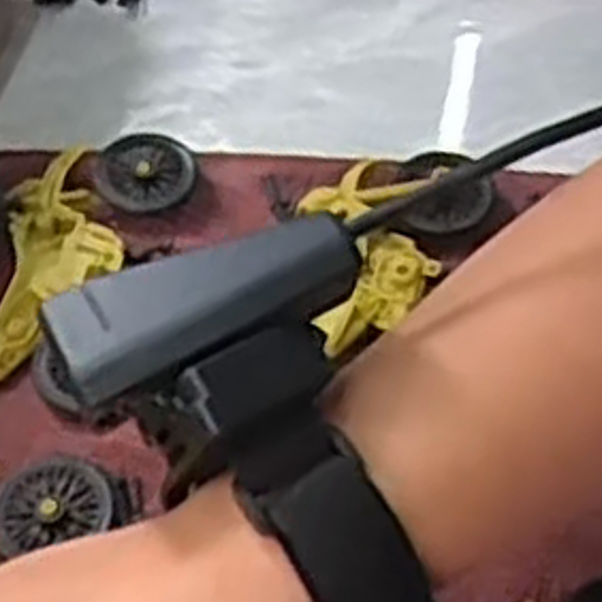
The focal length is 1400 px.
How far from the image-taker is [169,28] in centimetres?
59.6

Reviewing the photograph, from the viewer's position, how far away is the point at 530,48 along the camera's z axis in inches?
22.73

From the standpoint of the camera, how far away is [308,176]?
54.2 centimetres

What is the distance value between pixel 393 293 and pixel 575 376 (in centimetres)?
15.2

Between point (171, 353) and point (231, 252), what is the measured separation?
1.02 inches

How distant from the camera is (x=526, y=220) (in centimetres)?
35.4

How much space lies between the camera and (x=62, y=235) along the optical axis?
0.513 meters

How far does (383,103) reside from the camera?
1.835 feet

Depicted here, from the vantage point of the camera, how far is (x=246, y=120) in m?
0.561

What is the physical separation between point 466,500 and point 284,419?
46mm

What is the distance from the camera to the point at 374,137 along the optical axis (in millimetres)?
551

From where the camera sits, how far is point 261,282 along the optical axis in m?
0.307

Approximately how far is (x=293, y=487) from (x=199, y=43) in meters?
0.328

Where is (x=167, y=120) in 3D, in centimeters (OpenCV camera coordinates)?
(-5.4, -7.3, 56.3)

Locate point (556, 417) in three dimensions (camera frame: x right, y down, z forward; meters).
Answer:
(0.059, 0.027, 0.326)

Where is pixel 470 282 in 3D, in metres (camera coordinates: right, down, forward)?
(0.042, -0.005, 0.349)
